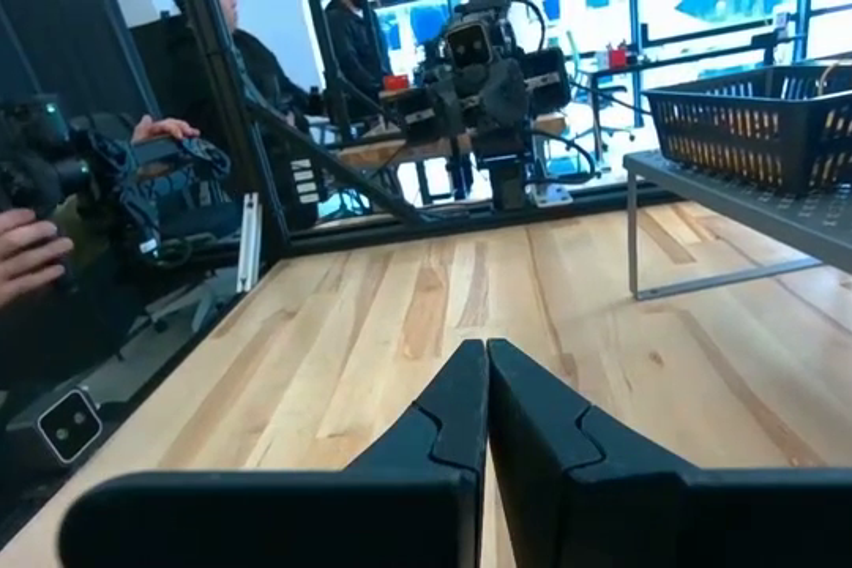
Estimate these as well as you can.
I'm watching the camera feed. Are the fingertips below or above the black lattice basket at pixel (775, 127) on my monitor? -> Below
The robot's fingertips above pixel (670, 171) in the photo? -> No
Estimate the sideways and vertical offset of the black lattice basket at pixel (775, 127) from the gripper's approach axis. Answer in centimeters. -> Right 16.4 centimetres / up 3.7 centimetres
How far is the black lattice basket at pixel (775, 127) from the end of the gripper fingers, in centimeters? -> Roughly 25.0 centimetres
